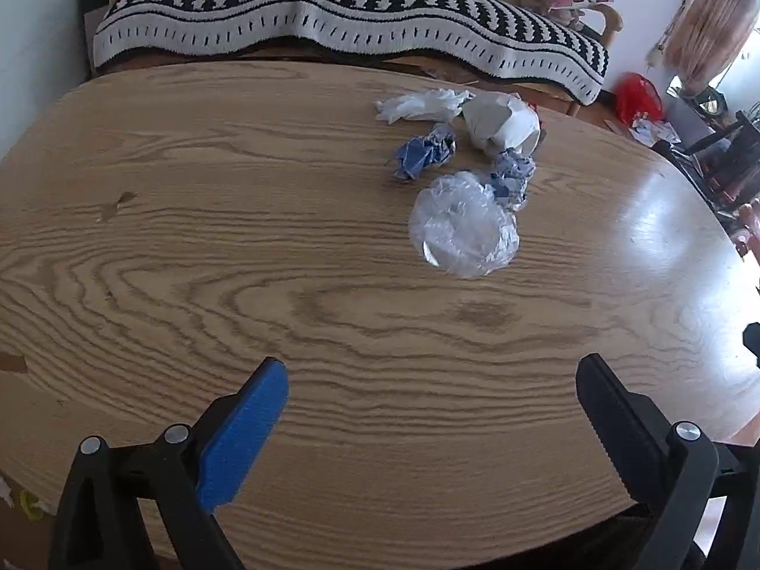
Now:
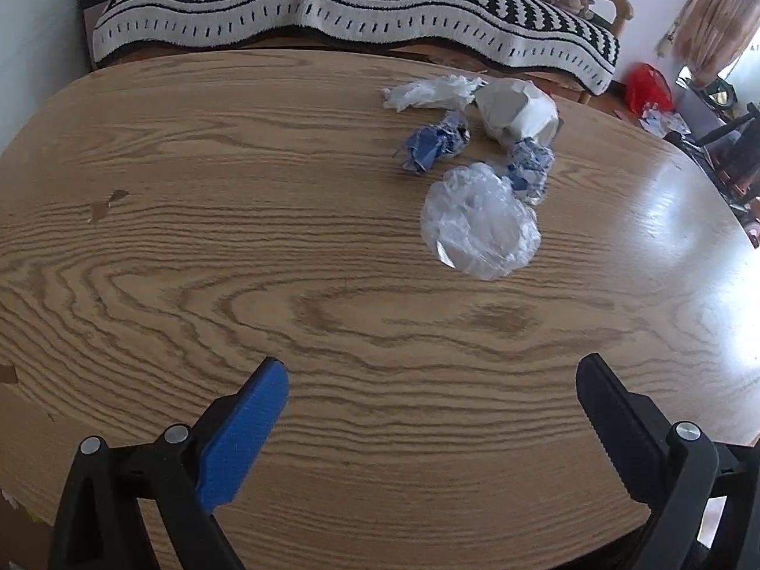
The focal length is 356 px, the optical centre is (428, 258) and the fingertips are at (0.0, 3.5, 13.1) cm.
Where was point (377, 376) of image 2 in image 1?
[368, 364]
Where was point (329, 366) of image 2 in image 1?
[325, 354]
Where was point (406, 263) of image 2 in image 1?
[395, 263]
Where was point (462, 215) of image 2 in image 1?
[447, 219]
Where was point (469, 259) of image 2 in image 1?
[452, 259]
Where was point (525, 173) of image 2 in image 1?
[507, 181]
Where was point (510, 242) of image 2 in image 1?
[490, 244]
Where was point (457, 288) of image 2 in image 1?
[442, 285]
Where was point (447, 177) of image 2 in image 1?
[434, 185]
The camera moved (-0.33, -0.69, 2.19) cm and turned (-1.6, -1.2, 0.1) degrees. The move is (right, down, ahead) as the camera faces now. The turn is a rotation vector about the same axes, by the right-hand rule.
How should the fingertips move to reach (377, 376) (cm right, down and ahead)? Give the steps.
In image 1: (368, 364)
Lens distortion: small
Corrected for the turn = (368, 364) rotated by (1.6, 1.2, -0.1) degrees = (376, 353)
Parallax in y = 353 − 376 = -23 px
Pixels from centre = 353 − 258 = 95 px
Depth = (focal length × move down − pixels from centre × move ahead) / parallax = (356 × (-0.69) − 95 × 2.19) / (-23) = (-245.64 − 208.05) / (-23) = -453.69 / (-23) = 19.7 cm
Right of the camera ≈ -3.0 cm
Down from the camera ≈ 6.8 cm
From the fingertips = (right, down, depth) − fingertips = (-3.0, 6.8, 19.7) − (0.0, 3.5, 13.1) = (-3.0, 3.3, 6.6) cm
Between the fingers? no
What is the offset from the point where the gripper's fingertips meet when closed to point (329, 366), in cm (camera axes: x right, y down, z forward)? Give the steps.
In image 1: (325, 354)
Lens distortion: small
Corrected for the turn = (325, 354) rotated by (1.6, 1.2, -0.1) degrees = (334, 343)
Parallax in y = 343 − 366 = -23 px
Pixels from centre = 343 − 258 = 85 px
Depth = (focal length × move down − pixels from centre × move ahead) / parallax = (356 × (-0.69) − 85 × 2.19) / (-23) = (-245.64 − 186.15) / (-23) = -431.79 / (-23) = 18.8 cm
Right of the camera ≈ -5.6 cm
Down from the camera ≈ 6.1 cm
From the fingertips = (right, down, depth) − fingertips = (-5.6, 6.1, 18.8) − (0.0, 3.5, 13.1) = (-5.6, 2.6, 5.7) cm
Between the fingers? no
